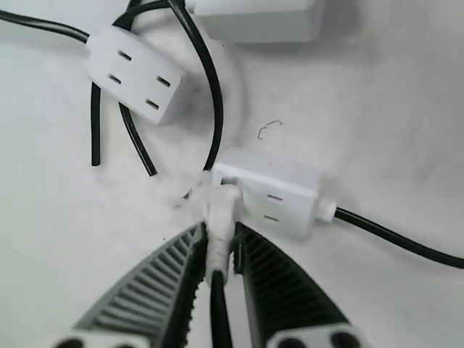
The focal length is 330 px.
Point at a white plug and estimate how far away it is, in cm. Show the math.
Position in the image: (126, 68)
Edge pixels: (88, 39), (182, 108)
Apparent span = sqrt((182 - 88)^2 + (108 - 39)^2) = 117 px
Physical span: about 5.8 cm
Depth = focal length * physical span / apparent span = 330 * 5.8 / 117 = 16.4 cm
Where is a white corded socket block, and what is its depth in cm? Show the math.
Position in the image: (284, 201)
Edge pixels: (264, 231), (280, 158)
Apparent span = sqrt((280 - 264)^2 + (231 - 158)^2) = 75 px
Physical span: about 3.8 cm
Depth = focal length * physical span / apparent span = 330 * 3.8 / 75 = 16.7 cm
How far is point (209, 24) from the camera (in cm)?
13.9
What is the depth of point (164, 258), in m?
0.10
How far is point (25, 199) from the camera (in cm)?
24.0
